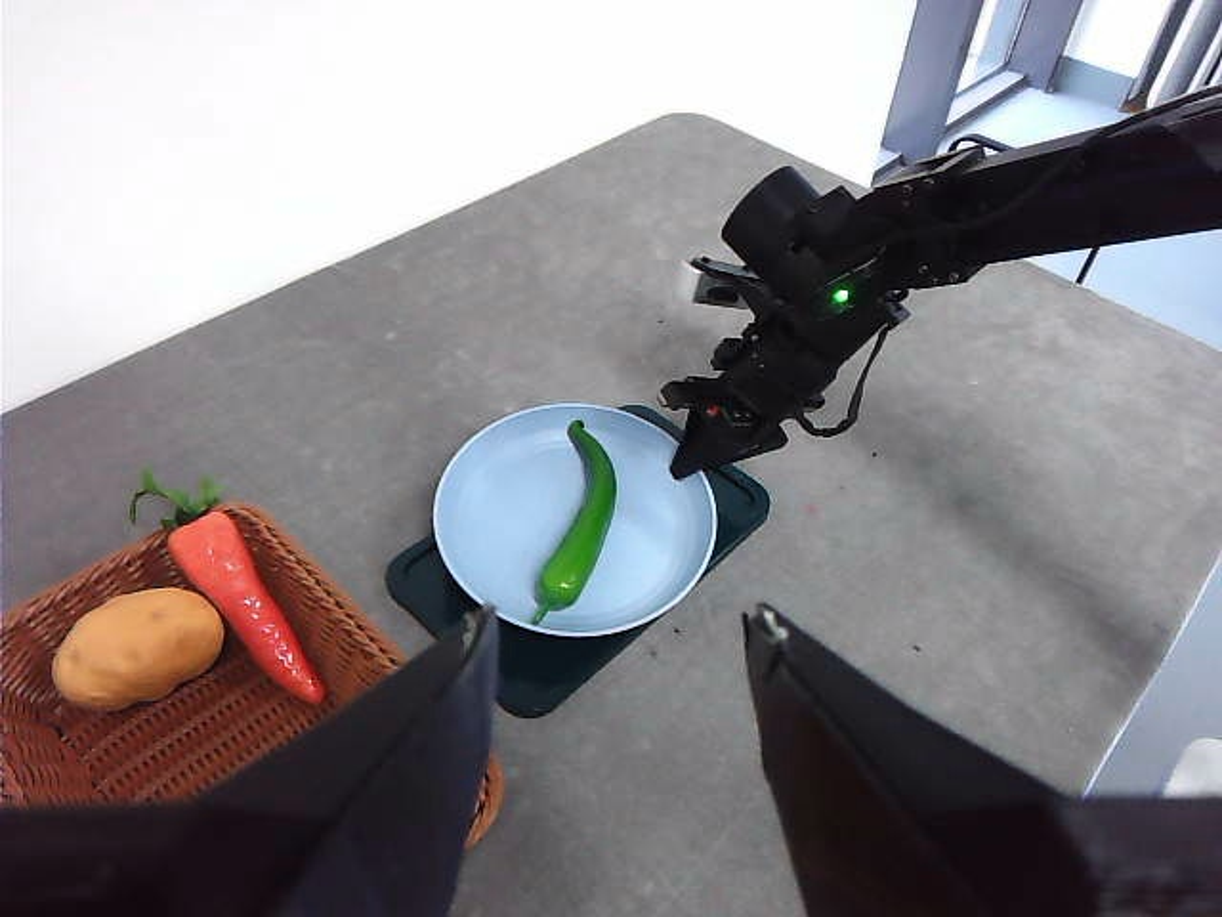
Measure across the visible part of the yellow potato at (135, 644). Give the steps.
Physical size ≈ 6.3 cm
Edge pixels: (123, 597), (151, 700)
Apparent size = sqrt((151 - 123)^2 + (700 - 597)^2) = 107 px
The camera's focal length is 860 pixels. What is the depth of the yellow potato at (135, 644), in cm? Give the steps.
Depth = focal length * physical size / apparent size = 860 * 6.3 / 107 = 50.6 cm
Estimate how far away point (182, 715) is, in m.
0.527
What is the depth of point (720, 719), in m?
0.557
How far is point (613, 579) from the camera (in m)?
0.627
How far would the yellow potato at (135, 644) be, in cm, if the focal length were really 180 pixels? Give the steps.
Depth = focal length * physical size / apparent size = 180 * 6.3 / 107 = 10.6 cm
